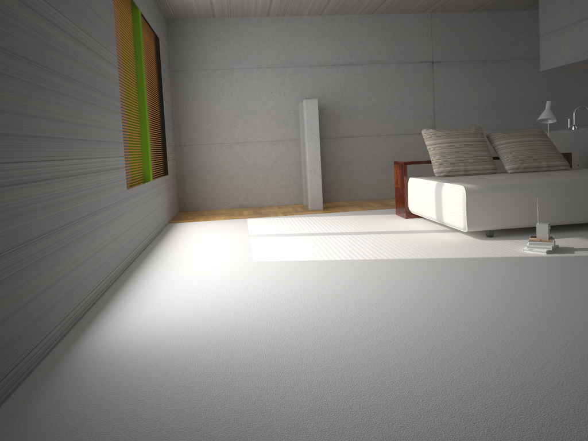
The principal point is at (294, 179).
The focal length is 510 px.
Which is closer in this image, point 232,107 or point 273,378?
point 273,378

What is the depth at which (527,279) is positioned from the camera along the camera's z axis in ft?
11.2

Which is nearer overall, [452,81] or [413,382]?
[413,382]

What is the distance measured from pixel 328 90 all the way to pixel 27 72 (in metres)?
6.47

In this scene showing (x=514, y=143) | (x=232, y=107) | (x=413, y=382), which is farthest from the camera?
(x=232, y=107)

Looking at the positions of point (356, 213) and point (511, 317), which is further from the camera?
point (356, 213)

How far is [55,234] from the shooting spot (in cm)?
273

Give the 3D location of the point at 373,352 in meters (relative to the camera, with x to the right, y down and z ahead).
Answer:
(0.37, 0.80, 2.35)

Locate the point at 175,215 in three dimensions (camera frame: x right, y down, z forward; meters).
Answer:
(-1.83, 0.54, 7.83)

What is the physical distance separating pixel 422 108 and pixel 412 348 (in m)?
6.93

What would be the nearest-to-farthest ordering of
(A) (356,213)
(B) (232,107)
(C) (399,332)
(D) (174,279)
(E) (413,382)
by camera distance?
(E) (413,382)
(C) (399,332)
(D) (174,279)
(A) (356,213)
(B) (232,107)

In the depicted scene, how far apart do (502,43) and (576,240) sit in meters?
5.32

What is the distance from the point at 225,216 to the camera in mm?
7472

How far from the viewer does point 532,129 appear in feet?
29.6

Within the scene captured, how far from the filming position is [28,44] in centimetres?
250

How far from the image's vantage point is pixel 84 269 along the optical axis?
10.4ft

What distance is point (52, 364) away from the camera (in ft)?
7.89

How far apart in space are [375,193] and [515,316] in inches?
239

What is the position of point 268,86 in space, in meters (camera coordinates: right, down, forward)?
(-0.43, -1.56, 8.46)

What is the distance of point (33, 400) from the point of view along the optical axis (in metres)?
2.05

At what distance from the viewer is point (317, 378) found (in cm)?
212

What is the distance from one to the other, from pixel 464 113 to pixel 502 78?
92 centimetres

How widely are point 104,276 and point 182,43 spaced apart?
18.0ft
